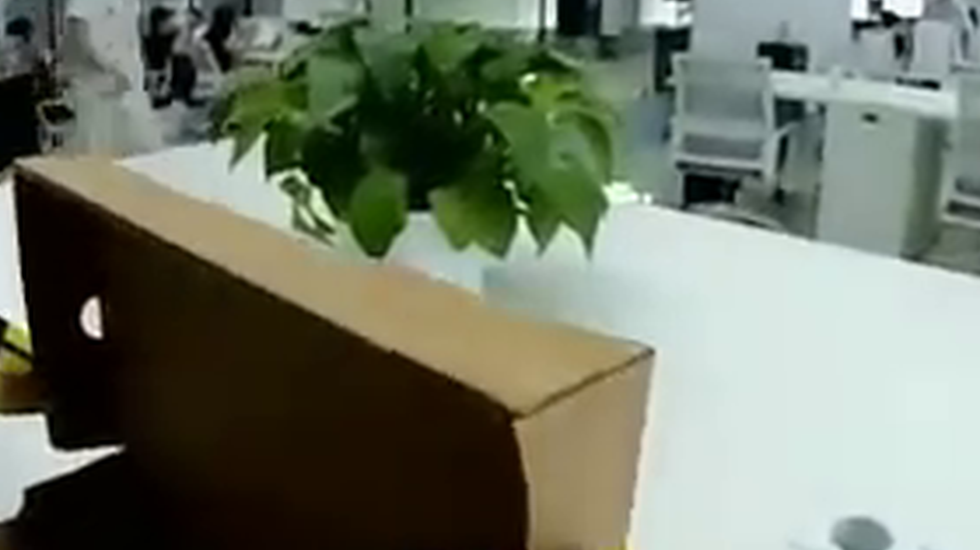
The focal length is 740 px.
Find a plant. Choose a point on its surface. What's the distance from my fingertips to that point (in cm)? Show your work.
Where the fingertips would meet: at (603, 509), depth ~ 12.8 cm
Plant: at (474, 127), depth ~ 61.9 cm
Forward = object depth - fingertip depth = 61.9 - 12.8 = 49.1 cm
Right of the fingertips ~ -6.8 cm
Down from the fingertips ~ -12.2 cm
Straight-line distance = sqrt(forward**2 + right**2 + down**2) = sqrt(49.1**2 + (-6.8)**2 + (-12.2)**2) = 51.0 cm
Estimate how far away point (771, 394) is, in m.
0.59
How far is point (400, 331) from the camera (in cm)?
12.7
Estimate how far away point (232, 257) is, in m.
0.16
